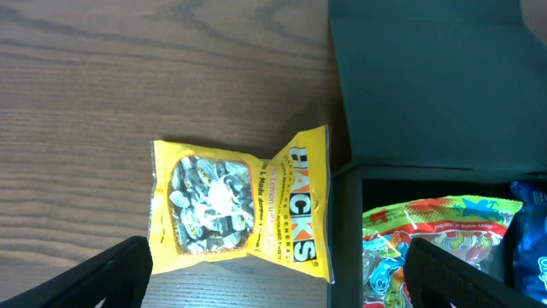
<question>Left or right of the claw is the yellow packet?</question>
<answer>left</answer>
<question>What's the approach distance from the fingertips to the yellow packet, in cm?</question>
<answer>10.9</answer>
